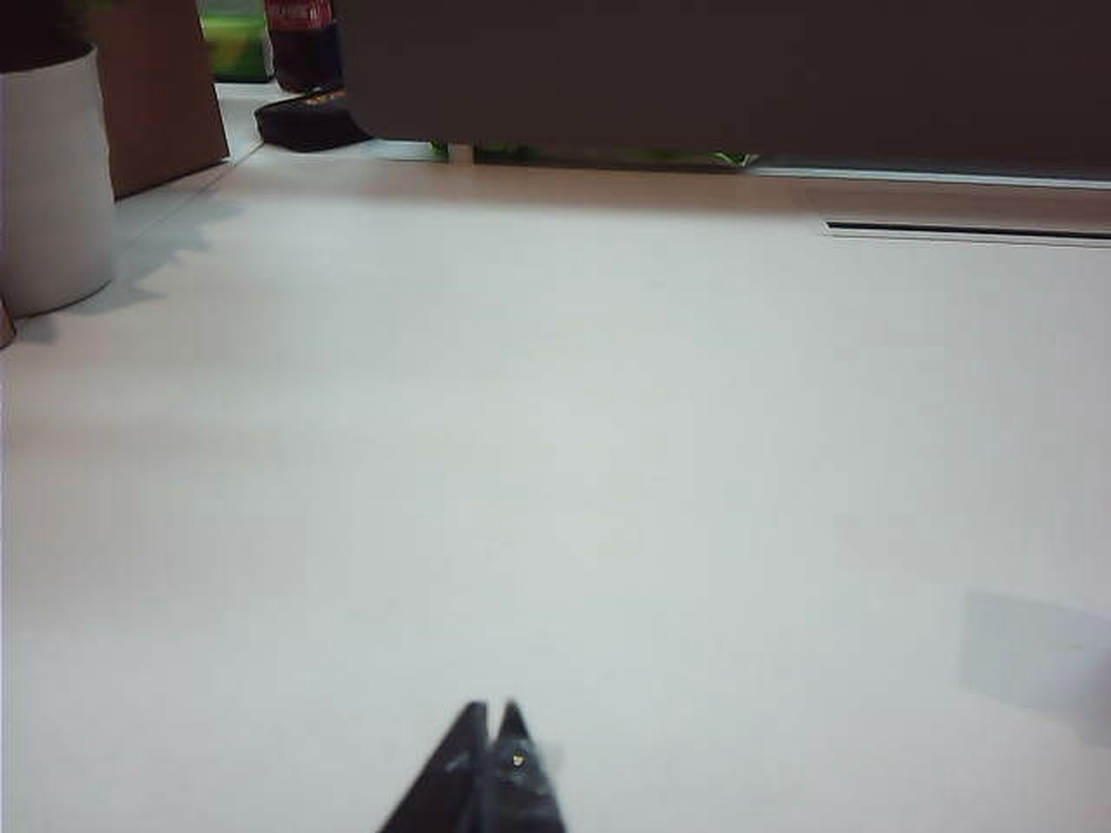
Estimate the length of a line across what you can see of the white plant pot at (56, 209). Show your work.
Physical size ≈ 14.0 cm
Edges: (57, 65), (57, 308)
Apparent size = 308 - 65 = 243 px
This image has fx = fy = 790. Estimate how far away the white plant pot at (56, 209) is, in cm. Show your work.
Distance = focal length · physical size / apparent size = 790 · 14.0 / 243 = 45.5 cm
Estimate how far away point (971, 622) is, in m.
0.29
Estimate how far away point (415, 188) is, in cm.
69.0
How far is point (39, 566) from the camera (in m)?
0.30
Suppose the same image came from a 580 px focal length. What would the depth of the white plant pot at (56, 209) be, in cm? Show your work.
Distance = focal length · physical size / apparent size = 580 · 14.0 / 243 = 33.4 cm
